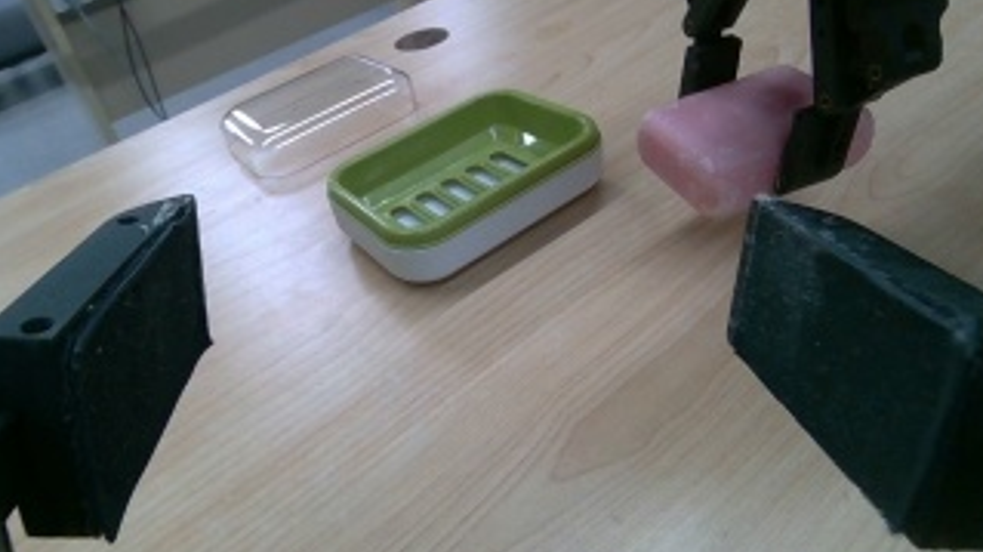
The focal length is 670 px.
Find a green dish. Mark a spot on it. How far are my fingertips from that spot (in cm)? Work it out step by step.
Where the fingertips would meet: at (460, 234), depth ≈ 11.2 cm
Green dish: at (436, 180), depth ≈ 36.7 cm
Ahead = object depth - fingertip depth = 36.7 - 11.2 = 25.5 cm
Right of the fingertips ≈ 0.9 cm
Down from the fingertips ≈ -2.5 cm
Straight-line distance = √(ahead² + right² + down²) = √(25.5² + 0.9² + (-2.5)²) = 25.6 cm
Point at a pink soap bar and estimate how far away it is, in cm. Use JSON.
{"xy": [710, 137], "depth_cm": 26.2}
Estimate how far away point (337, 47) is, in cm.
61.3
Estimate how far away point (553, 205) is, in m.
0.330
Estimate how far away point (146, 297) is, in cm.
8.1
